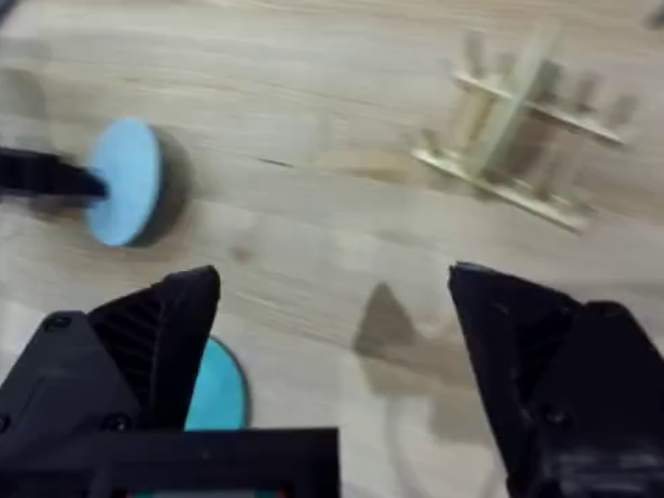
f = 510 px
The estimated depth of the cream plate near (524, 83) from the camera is 28.4 cm.
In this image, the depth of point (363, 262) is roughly 40.1 cm.
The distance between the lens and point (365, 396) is 38.7 cm.
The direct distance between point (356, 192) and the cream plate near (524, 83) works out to 16.2 cm.
